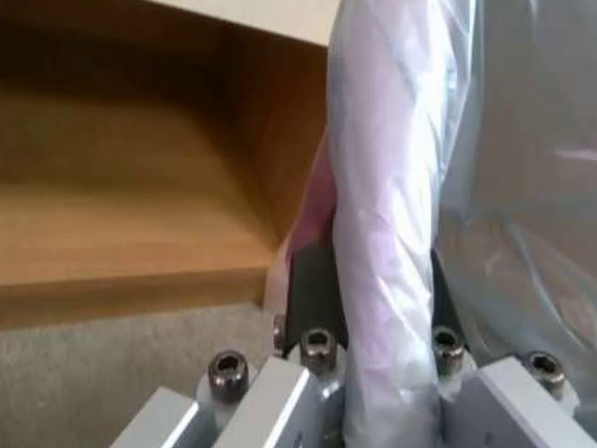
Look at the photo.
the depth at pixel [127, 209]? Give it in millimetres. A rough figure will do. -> 467 millimeters
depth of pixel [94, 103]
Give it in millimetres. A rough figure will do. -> 528 millimeters
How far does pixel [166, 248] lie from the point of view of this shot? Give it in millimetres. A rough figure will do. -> 461 millimeters
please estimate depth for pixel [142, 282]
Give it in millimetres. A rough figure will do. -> 440 millimeters
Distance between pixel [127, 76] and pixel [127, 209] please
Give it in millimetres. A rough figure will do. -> 175 millimeters
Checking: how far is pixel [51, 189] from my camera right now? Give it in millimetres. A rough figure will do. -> 440 millimeters
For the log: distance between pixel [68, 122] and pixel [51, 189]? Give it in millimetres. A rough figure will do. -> 81 millimeters
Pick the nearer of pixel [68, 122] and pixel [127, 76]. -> pixel [68, 122]
